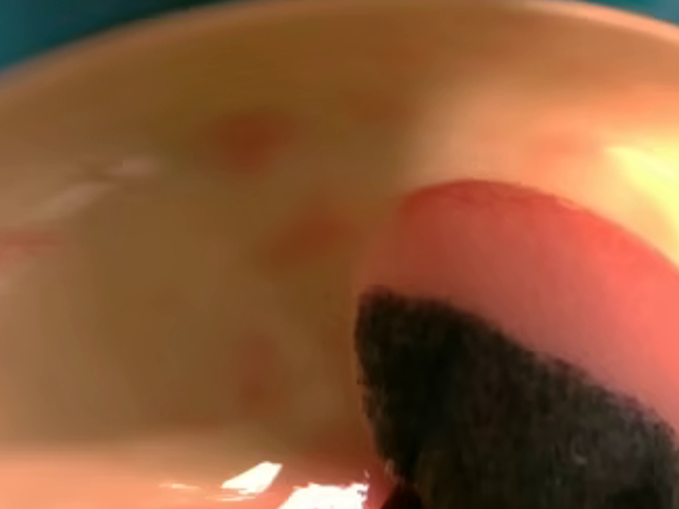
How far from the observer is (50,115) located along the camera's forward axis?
0.077 meters

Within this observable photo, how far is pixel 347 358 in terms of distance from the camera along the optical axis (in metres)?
0.090

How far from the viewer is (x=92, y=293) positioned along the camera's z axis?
87 mm

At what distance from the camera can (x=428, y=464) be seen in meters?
0.080

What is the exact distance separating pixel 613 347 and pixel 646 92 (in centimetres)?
3.2

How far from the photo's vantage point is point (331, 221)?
0.277 ft

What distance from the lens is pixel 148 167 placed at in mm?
81

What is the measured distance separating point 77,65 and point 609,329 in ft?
0.220

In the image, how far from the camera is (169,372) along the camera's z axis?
9.1 cm

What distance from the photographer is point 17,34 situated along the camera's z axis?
79 mm

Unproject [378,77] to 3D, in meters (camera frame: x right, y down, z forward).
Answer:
(0.005, -0.020, 0.077)

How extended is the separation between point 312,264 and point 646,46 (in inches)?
1.90

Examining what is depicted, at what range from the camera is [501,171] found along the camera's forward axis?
83mm

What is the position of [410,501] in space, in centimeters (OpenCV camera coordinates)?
(0.8, 2.9, 7.9)

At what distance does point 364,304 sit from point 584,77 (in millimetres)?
39

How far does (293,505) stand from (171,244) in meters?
0.042

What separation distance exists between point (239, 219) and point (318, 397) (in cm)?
2.6

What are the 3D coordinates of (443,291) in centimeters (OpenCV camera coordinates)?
(1.3, 0.5, 8.0)
